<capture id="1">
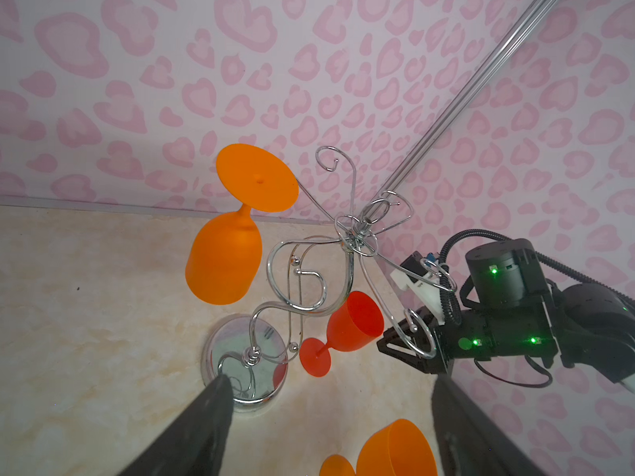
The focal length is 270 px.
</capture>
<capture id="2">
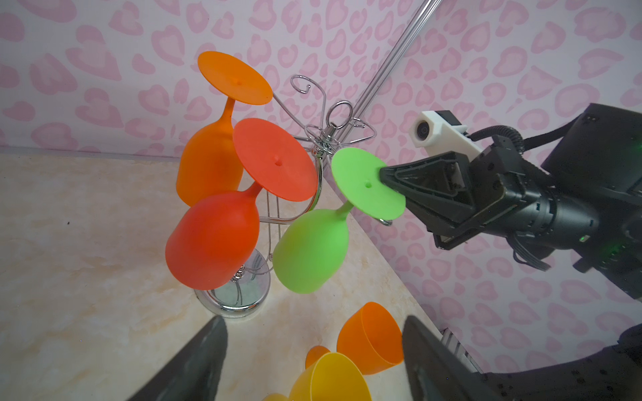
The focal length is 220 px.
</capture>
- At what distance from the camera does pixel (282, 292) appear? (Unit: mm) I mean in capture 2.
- 482 mm
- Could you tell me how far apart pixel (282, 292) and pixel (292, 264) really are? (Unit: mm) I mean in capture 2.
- 259 mm
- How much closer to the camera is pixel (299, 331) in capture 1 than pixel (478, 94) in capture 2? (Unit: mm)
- 85 mm
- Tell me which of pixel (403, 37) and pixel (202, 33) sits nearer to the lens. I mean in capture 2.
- pixel (202, 33)
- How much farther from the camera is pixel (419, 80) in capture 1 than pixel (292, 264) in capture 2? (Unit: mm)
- 401 mm
